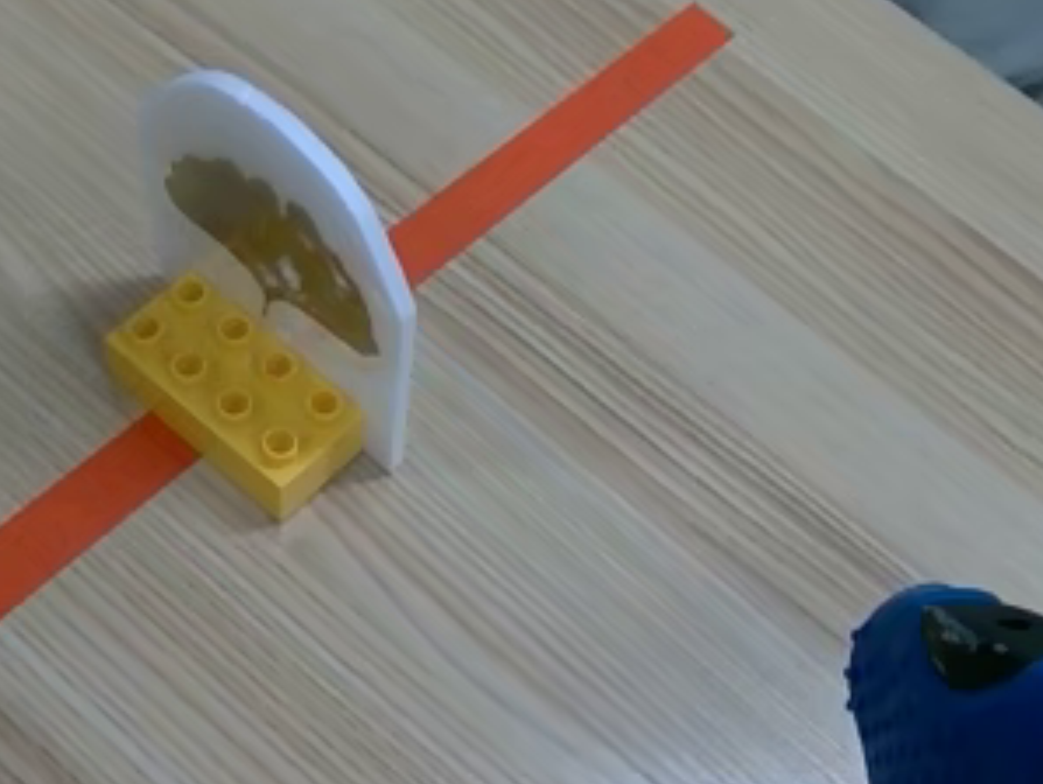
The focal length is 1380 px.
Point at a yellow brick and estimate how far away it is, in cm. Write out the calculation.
Location: (197, 358)
Edge pixels: (142, 312), (331, 473)
Apparent size = √((331 - 142)² + (473 - 312)²) = 248 px
Actual size ≈ 6.6 cm
Depth = focal length · actual size / apparent size = 1380 · 6.6 / 248 = 36.7 cm
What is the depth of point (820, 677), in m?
0.380
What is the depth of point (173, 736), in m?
0.337
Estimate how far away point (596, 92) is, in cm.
46.3
